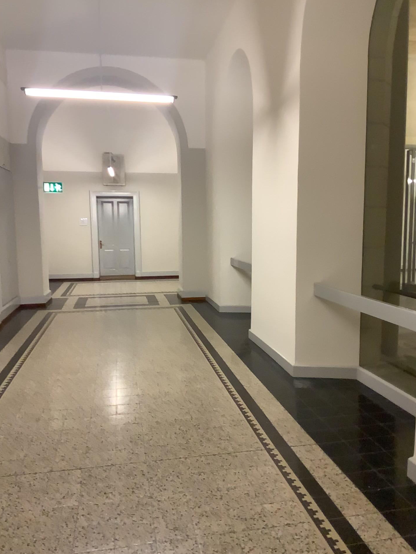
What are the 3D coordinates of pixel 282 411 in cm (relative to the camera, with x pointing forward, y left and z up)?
(383, -61, -111)

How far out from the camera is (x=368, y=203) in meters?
4.61

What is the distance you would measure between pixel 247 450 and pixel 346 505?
2.61 feet

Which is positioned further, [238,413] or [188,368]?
[188,368]

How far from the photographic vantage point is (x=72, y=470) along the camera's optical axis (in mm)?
2936

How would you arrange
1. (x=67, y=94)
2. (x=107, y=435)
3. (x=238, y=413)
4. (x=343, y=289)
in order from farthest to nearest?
(x=67, y=94) → (x=343, y=289) → (x=238, y=413) → (x=107, y=435)

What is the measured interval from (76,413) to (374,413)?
2.41 metres

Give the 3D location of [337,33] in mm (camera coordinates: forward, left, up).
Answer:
(4275, -1196, 2258)

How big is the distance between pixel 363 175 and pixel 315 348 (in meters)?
1.78

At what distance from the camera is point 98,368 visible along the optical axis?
493 centimetres

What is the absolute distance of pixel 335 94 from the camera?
4.35 metres

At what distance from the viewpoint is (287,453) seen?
3137 mm

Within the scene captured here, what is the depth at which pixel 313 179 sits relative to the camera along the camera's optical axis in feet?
14.7

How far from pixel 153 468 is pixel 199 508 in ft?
1.65

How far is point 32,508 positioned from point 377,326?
3.61 m

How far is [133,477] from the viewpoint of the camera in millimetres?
2855

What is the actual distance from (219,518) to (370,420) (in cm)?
169

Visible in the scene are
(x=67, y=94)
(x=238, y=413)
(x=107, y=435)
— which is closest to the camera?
(x=107, y=435)

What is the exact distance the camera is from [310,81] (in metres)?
4.40

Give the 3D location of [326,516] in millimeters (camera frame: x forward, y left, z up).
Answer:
(2458, -623, -1261)

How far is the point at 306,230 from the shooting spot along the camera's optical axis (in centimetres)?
457

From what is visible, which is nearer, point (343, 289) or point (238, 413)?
point (238, 413)
